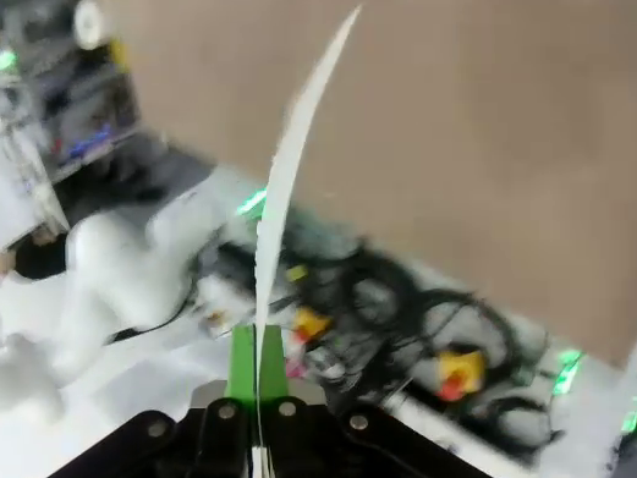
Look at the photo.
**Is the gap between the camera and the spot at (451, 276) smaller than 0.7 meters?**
yes

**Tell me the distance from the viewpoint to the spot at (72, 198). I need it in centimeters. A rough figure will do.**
240 centimeters

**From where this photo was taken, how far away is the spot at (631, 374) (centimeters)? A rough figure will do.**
40 centimeters

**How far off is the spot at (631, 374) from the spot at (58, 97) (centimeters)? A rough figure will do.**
262 centimeters

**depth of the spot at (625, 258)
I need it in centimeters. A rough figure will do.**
37 centimeters

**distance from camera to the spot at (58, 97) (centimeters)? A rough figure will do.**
207 centimeters

